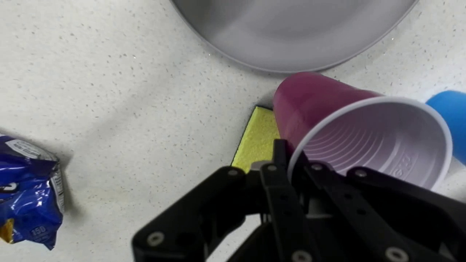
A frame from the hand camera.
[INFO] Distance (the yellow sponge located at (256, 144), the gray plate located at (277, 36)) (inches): 4.7
